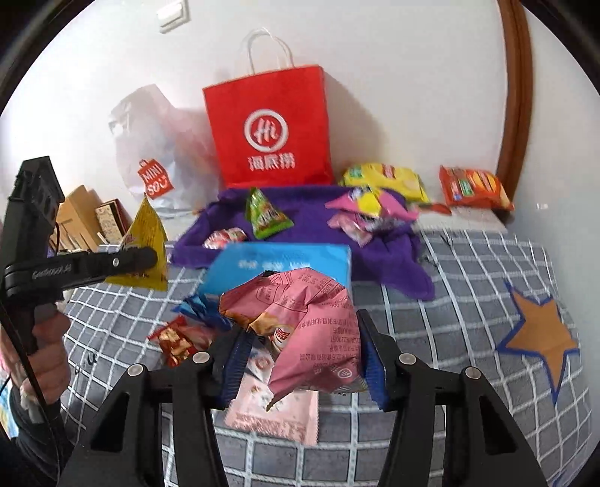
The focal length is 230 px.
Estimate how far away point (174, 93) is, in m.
0.41
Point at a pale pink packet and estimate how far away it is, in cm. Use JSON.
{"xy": [277, 412], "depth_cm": 15.6}
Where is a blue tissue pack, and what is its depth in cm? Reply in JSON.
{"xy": [277, 262], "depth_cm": 24.0}
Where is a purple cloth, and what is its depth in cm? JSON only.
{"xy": [315, 221], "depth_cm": 39.7}
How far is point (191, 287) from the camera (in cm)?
30.4
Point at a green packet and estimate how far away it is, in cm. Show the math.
Pixel: (264, 215)
Opposite edges: (252, 228), (273, 206)
Span in the image = √((273 − 252)² + (228 − 206)²) = 30 px
True span ≈ 5.1 cm
Distance = focal length × true span / span in the image = 230 × 5.1 / 30 = 39.1 cm
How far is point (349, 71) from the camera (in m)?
0.36
